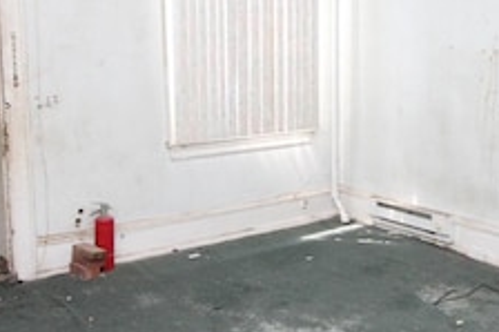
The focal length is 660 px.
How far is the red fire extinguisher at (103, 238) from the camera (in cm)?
392.6
